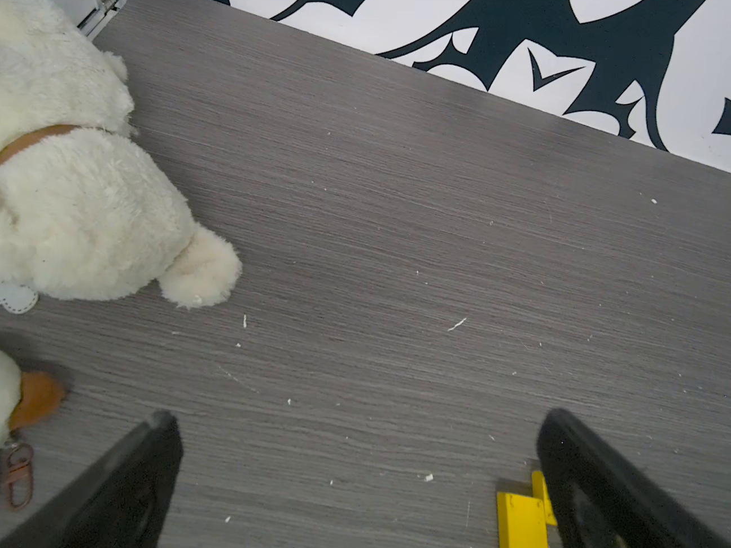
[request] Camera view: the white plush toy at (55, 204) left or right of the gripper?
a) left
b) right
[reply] a
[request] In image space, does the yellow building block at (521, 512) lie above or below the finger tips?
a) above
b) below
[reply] b
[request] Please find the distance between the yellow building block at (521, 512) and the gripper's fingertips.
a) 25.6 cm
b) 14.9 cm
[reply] a
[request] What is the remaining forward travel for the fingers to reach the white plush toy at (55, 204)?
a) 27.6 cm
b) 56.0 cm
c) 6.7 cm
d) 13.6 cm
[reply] d
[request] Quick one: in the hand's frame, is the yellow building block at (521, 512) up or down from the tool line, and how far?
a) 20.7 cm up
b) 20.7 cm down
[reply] b
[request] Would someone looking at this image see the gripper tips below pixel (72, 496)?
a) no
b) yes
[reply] a
